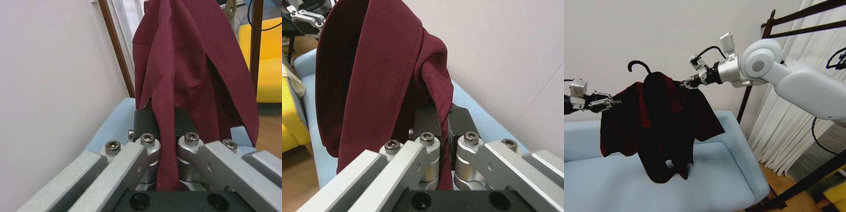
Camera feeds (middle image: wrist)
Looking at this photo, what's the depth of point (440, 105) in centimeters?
15.6 cm from the camera.
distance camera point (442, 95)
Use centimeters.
Approximately 15.9 cm.
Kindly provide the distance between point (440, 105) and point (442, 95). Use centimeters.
Roughly 1.0 cm.
